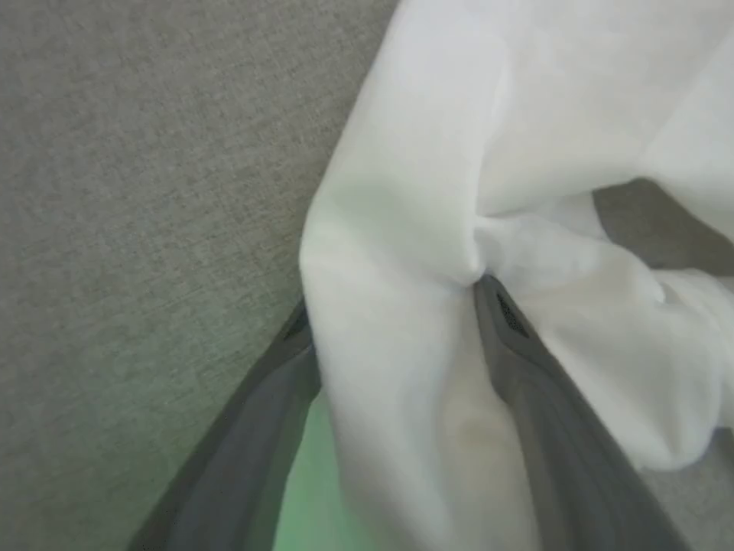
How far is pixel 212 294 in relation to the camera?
92 millimetres

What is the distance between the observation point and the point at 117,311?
9.1 cm

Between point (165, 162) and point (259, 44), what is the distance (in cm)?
3.8

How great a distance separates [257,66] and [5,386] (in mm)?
98

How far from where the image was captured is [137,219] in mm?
92

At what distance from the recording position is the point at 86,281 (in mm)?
92

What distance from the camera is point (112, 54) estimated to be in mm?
94

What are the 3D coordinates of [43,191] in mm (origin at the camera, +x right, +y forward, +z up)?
(-78, 92, 20)

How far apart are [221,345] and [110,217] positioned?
0.041m

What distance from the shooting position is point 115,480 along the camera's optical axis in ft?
0.299

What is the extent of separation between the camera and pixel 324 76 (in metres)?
0.094

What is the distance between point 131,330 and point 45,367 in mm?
22

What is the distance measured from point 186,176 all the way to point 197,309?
32 mm

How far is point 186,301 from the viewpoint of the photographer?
0.092m

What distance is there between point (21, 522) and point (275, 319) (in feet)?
0.256

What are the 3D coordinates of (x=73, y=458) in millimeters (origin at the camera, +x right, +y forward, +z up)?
(-69, 91, -43)

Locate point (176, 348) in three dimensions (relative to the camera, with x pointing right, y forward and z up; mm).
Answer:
(-45, 91, -17)

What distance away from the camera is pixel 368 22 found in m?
0.094
